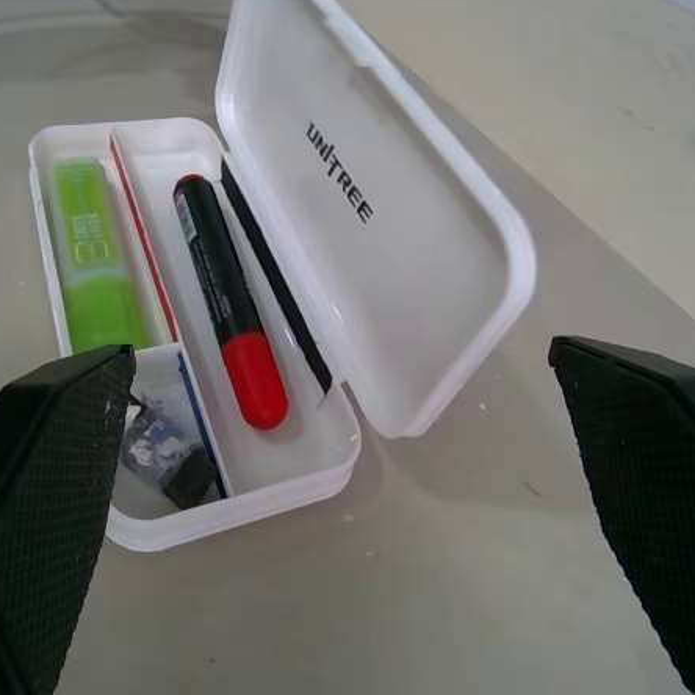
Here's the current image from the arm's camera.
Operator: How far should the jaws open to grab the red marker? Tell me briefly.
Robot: About 17 mm across.
